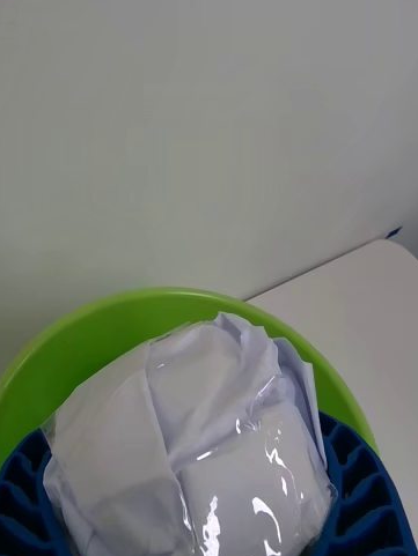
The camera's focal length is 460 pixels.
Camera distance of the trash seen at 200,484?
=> roughly 0.086 metres
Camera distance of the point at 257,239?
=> roughly 0.435 metres
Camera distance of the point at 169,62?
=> roughly 0.225 metres
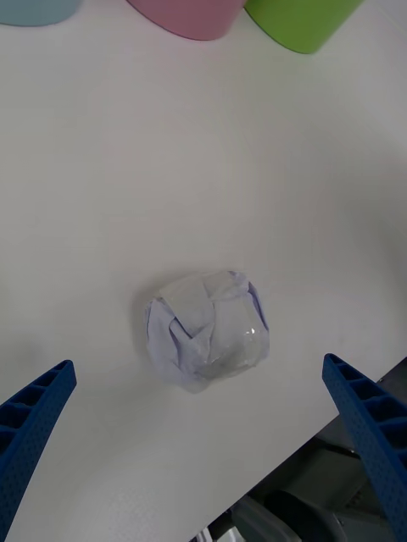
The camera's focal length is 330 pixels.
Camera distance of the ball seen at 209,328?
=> roughly 0.185 metres
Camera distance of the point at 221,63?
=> roughly 0.352 metres
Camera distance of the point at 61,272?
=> roughly 0.221 metres
